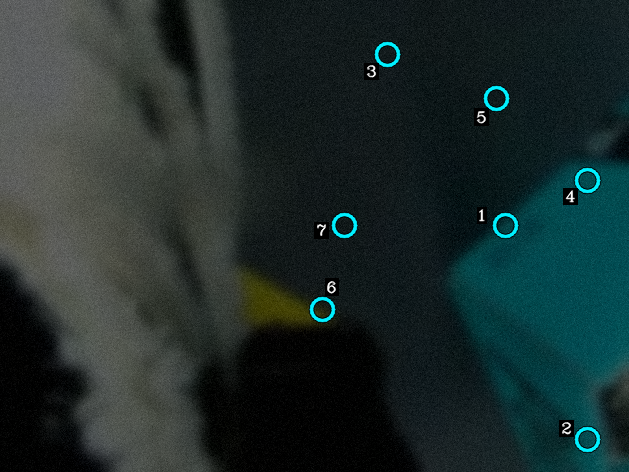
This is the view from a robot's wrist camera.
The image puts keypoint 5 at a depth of 310 mm.
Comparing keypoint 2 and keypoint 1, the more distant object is keypoint 1.
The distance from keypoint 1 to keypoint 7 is 115 mm.
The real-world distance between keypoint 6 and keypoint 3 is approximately 163 mm.
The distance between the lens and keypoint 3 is 285 mm.
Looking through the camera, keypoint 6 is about 323 mm away.
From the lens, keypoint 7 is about 309 mm away.
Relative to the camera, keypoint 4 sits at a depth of 306 mm.
